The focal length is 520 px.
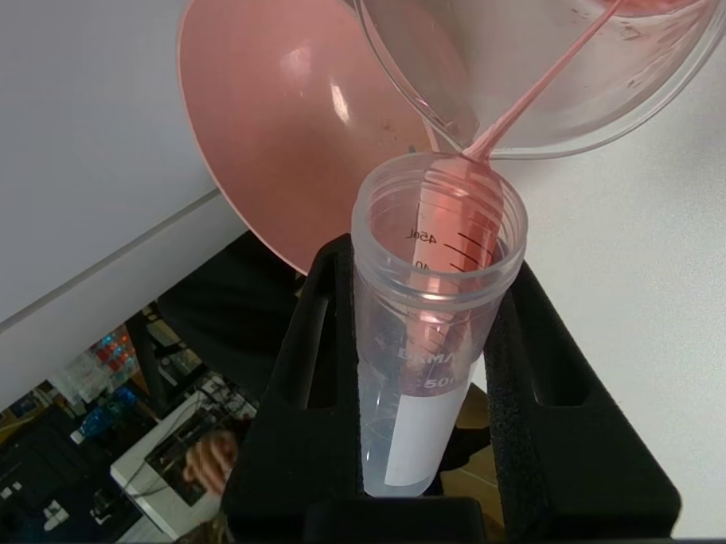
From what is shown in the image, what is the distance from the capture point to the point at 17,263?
0.321 m

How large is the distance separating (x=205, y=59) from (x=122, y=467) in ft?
8.797

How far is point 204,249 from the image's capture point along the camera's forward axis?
19.94 inches

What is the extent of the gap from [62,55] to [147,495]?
263.5 centimetres

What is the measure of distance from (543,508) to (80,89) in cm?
30.7

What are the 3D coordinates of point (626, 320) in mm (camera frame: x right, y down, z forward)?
(137, 25, 264)

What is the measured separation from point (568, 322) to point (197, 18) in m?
0.243

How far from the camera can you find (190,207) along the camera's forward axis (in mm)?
437

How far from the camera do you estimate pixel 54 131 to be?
284mm

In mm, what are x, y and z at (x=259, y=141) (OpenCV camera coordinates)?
(-56, -71, 281)

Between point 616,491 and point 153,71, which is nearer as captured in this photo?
point 616,491

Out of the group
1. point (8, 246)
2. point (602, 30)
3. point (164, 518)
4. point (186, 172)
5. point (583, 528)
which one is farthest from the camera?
point (164, 518)

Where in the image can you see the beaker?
(545, 72)

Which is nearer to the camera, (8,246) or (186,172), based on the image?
(8,246)

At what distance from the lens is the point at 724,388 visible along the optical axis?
0.818 feet

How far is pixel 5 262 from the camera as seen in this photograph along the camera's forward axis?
0.313m

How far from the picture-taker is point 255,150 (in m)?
0.281

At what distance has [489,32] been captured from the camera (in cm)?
22.2
